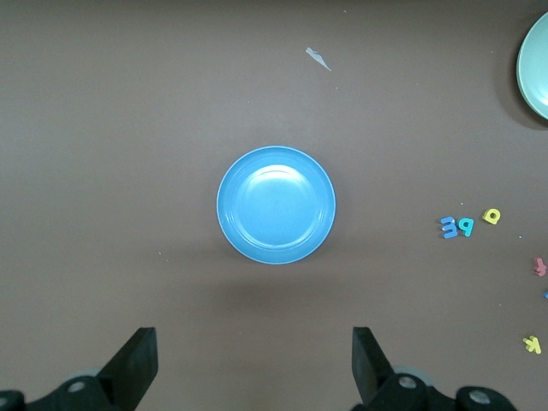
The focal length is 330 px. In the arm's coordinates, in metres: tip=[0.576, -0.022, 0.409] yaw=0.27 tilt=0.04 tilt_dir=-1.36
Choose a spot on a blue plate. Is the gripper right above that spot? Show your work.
Blue plate: at (276, 206)
Spot straight below the gripper: (271, 216)
Gap right in the image ≈ 0.009 m
Gap up in the image ≈ 0.016 m
Image right, in the arm's axes = (cos(yaw), sin(yaw)) = (cos(0.27), sin(0.27)) = (0.964, 0.267)
Image up, in the arm's axes = (-sin(yaw), cos(yaw)) = (-0.267, 0.964)
Move = gap right · image right + gap up · image up = 0.009 · (0.964, 0.267) + 0.016 · (-0.267, 0.964) = (0.004, 0.018) m
New position = tip + move = (0.576, -0.022) + (0.004, 0.018) = (0.580, -0.004) m
Distance to move = √(0.004² + 0.018²) = 0.018 m
Lined up (within 0.02 m)? 0.018 < 0.02, so yes
